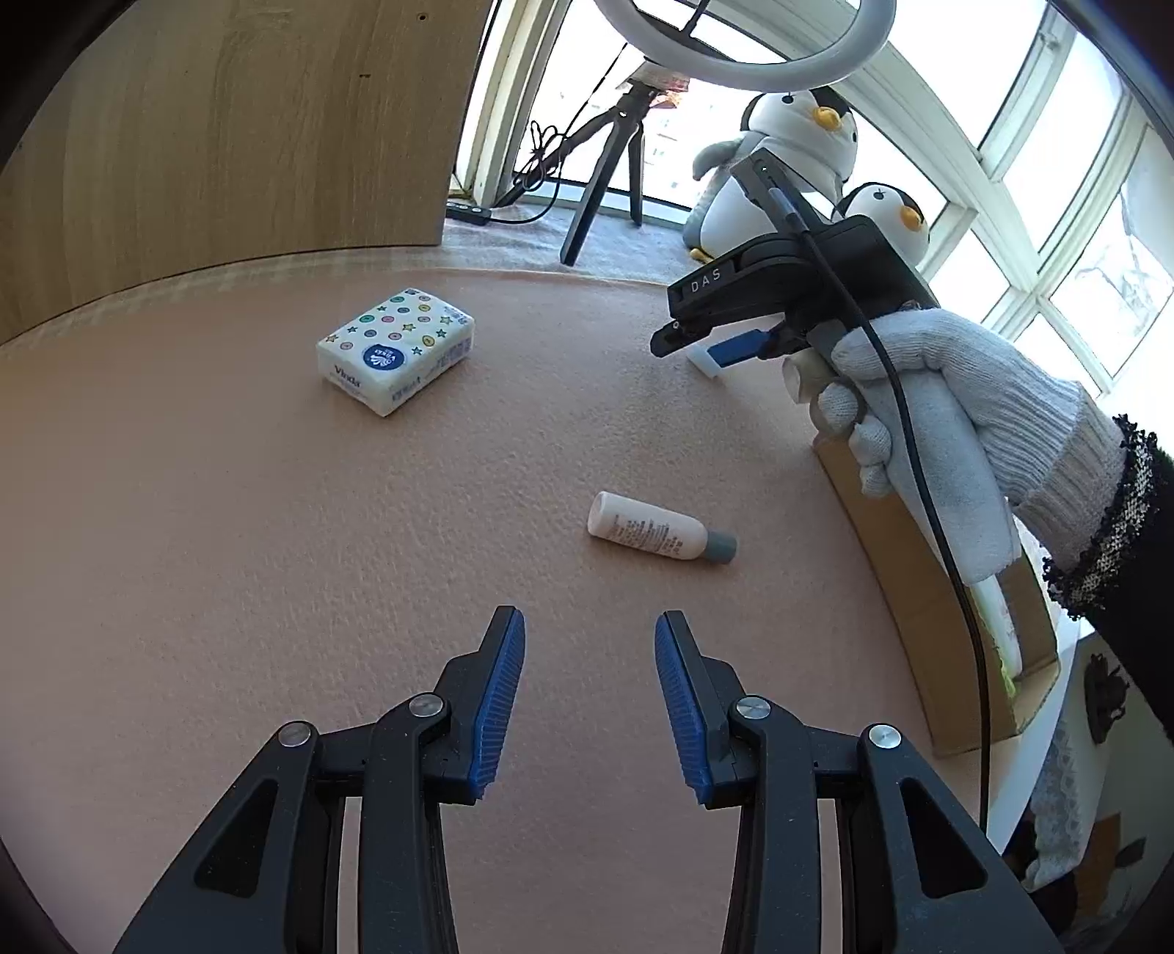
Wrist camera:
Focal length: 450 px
If only the left half of the picture were kept, would the part of the brown cardboard box located at [915, 584] be cropped out?

yes

To hold on to the brown cardboard box located at [915, 584] for as long as possible while panning, which way should the camera go, right or left?

right

